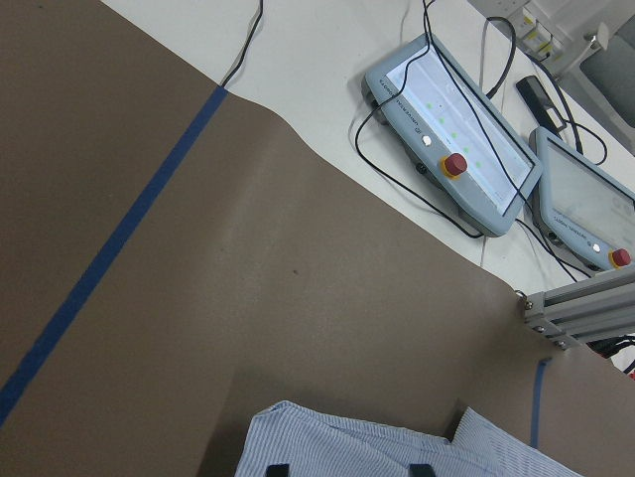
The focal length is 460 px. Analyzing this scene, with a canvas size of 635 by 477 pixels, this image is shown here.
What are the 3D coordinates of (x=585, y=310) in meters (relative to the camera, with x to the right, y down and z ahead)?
(0.247, 0.064, 0.425)

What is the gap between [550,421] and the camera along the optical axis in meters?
0.446

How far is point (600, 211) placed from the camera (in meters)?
0.823

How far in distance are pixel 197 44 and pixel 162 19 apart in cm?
4.5

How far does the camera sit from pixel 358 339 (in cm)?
36.6

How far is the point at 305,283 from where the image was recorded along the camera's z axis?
35.9 centimetres

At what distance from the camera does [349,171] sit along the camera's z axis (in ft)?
1.907

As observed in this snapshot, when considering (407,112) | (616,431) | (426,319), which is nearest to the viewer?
(426,319)

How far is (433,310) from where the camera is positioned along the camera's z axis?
0.419 metres

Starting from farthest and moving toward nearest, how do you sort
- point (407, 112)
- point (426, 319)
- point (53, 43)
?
point (407, 112)
point (426, 319)
point (53, 43)

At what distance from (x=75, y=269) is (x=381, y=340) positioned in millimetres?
230

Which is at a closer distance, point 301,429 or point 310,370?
point 301,429

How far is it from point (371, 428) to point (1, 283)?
25.2 centimetres

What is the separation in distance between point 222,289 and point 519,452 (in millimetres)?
284

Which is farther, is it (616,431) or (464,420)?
(616,431)

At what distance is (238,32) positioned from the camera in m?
0.571

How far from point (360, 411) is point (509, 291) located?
0.750ft

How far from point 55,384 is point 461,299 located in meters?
0.341

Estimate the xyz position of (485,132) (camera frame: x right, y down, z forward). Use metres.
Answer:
(0.261, -0.169, 0.720)

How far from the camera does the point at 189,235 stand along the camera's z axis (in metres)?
0.323

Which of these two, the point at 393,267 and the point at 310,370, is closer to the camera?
the point at 310,370

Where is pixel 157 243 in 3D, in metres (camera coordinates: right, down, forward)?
(-0.107, 0.002, 0.309)

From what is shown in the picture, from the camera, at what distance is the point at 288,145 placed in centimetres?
39.9
